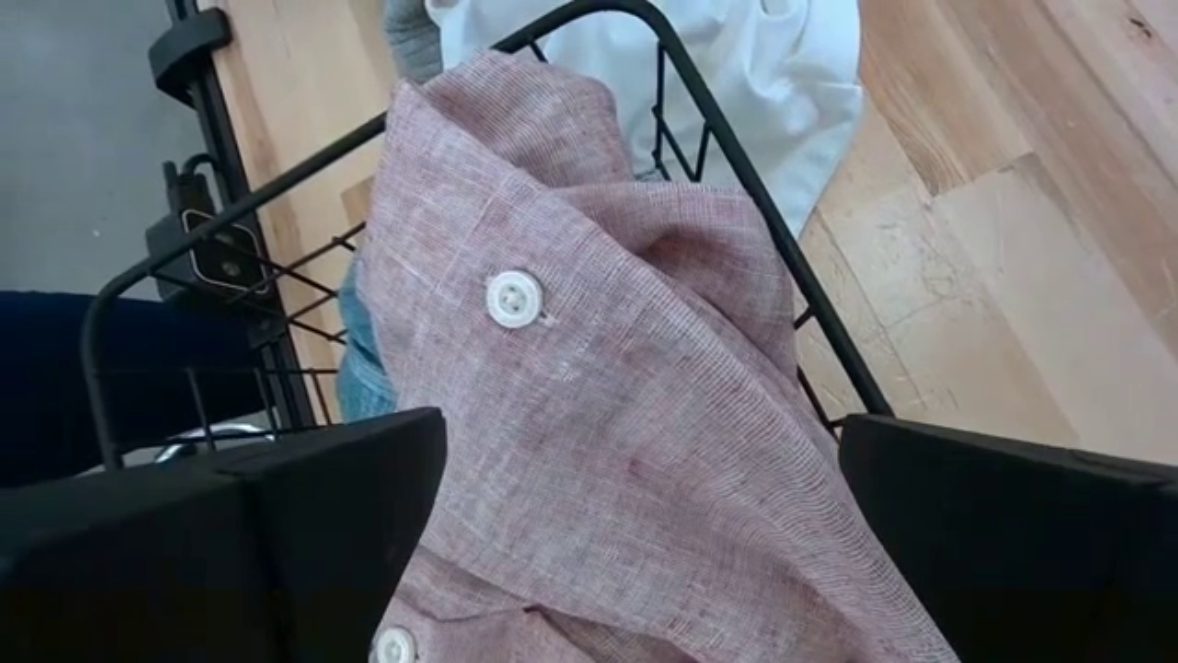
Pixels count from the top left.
Of the pale pink cloth and the basket, the one nearer the lens is the pale pink cloth.
The depth at the glossy white button at (512, 288) is 14 centimetres.
